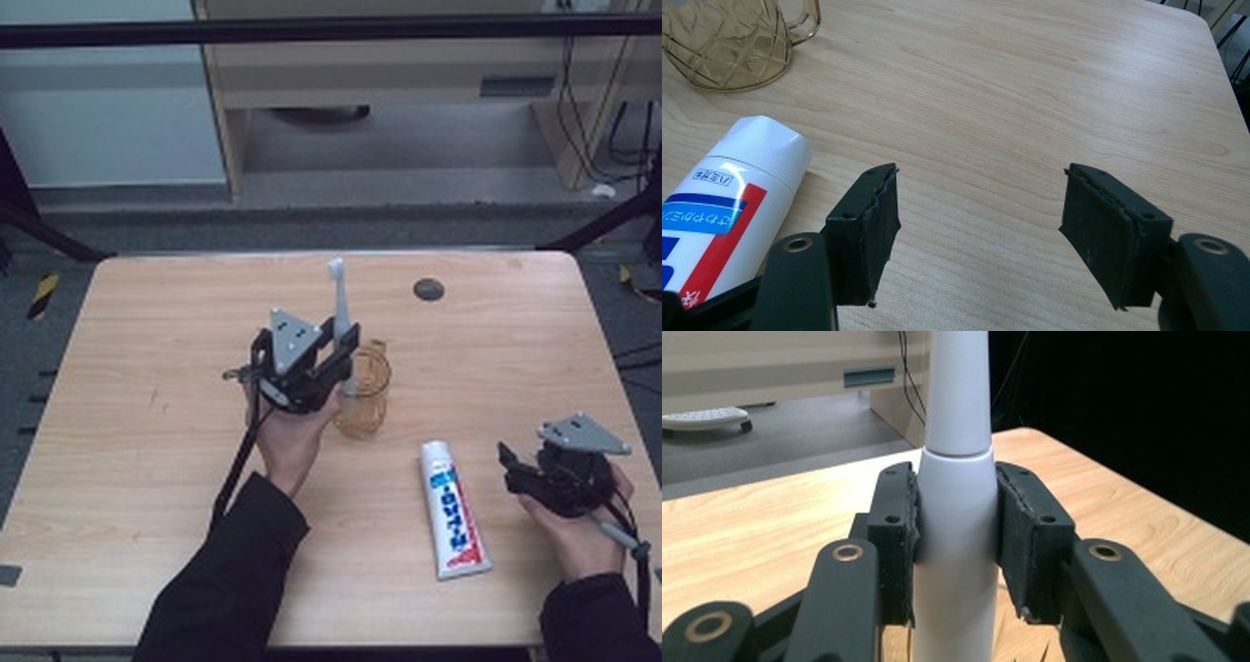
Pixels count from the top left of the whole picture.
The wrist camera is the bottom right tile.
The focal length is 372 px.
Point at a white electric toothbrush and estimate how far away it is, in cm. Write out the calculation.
Pixel: (958, 525)
Endpoints: (919, 472), (994, 474)
Size in the image = sqrt((994 - 919)^2 + (474 - 472)^2) = 75 px
Real size: about 1.9 cm
Distance = focal length * real size / size in the image = 372 * 1.9 / 75 = 9.4 cm
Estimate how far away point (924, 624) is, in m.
0.104
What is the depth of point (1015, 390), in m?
1.307
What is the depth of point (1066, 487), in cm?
43.5
